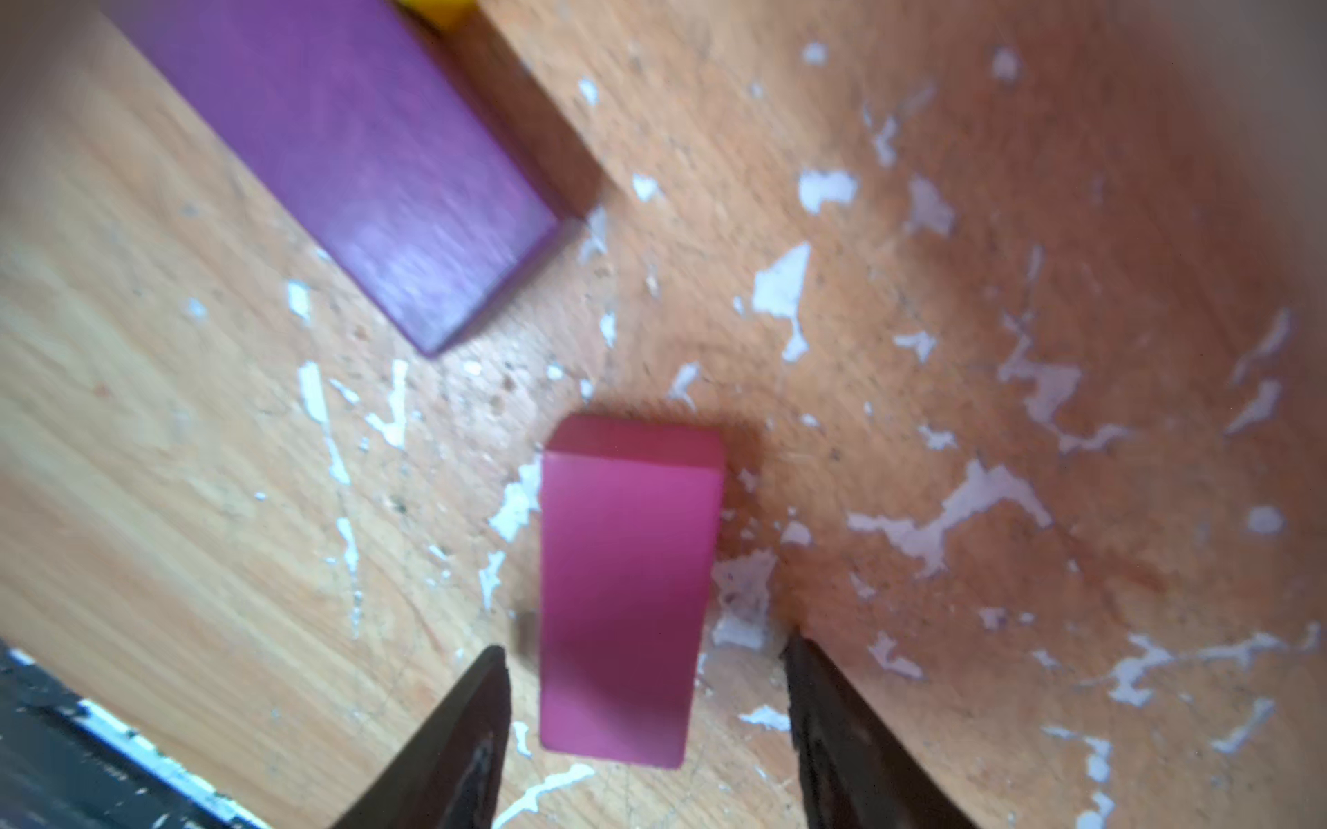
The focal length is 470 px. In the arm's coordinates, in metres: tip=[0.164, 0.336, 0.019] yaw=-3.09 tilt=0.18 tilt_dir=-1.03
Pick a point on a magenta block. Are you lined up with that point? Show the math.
Magenta block: pixel (633, 479)
Going straight down, the gripper lands at: (653, 672)
Offset right in the image ≈ -0.003 m
Offset up in the image ≈ 0.045 m
Image right, in the arm's axes = (cos(yaw), sin(yaw)) = (cos(-3.09), sin(-3.09)) = (-0.999, -0.052)
Image up, in the arm's axes = (-sin(yaw), cos(yaw)) = (0.052, -0.999)
Move = offset right × image right + offset up × image up = -0.003 × (-0.999, -0.052) + 0.045 × (0.052, -0.999) = (0.005, -0.045) m
Target = tip + move = (0.164, 0.336) + (0.005, -0.045) = (0.169, 0.291) m
Distance to move = √(0.005² + (-0.045)²) = 0.045 m
Lined up (within 0.02 m)? 0.045 ≥ 0.02, so no
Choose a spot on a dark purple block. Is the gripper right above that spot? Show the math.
Dark purple block: pixel (315, 84)
Going straight down, the gripper lands at: (653, 672)
Offset right in the image ≈ -0.044 m
Offset up in the image ≈ 0.095 m
Image right, in the arm's axes = (cos(yaw), sin(yaw)) = (cos(-3.09), sin(-3.09)) = (-0.999, -0.052)
Image up, in the arm's axes = (-sin(yaw), cos(yaw)) = (0.052, -0.999)
Move = offset right × image right + offset up × image up = -0.044 × (-0.999, -0.052) + 0.095 × (0.052, -0.999) = (0.049, -0.093) m
Target = tip + move = (0.164, 0.336) + (0.049, -0.093) = (0.213, 0.243) m
Distance to move = √(0.049² + (-0.093)²) = 0.105 m
Lined up (within 0.02 m)? 0.105 ≥ 0.02, so no
